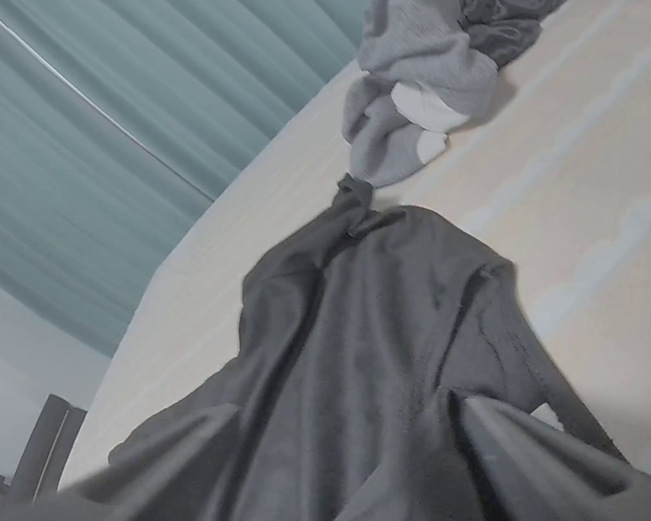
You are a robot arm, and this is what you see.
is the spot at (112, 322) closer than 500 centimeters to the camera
yes
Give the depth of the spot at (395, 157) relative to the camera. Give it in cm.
29.0 centimeters
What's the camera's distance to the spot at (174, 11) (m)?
1.091 meters
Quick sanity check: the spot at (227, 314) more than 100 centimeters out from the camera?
no
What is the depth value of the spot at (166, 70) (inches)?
48.5 inches
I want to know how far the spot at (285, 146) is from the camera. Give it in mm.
823 millimeters
